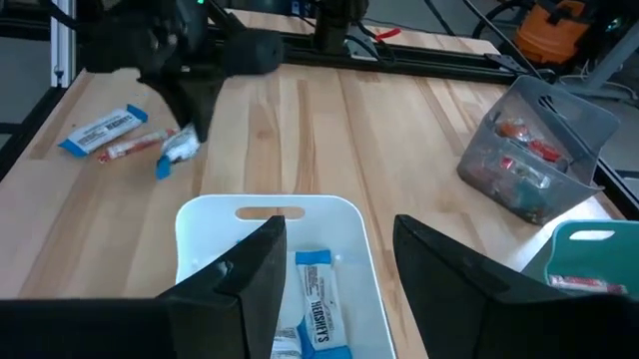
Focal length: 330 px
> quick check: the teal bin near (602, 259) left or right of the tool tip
Right.
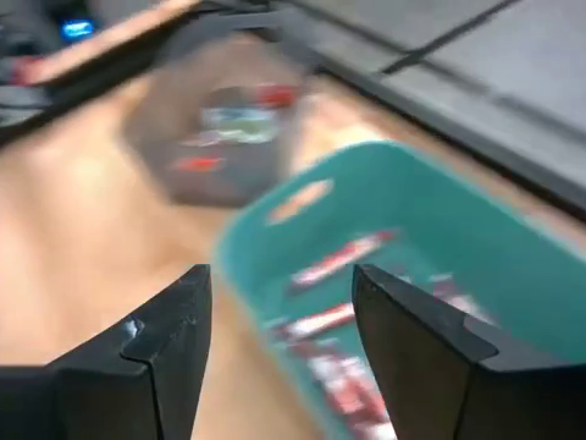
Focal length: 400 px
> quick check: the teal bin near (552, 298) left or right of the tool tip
Right.
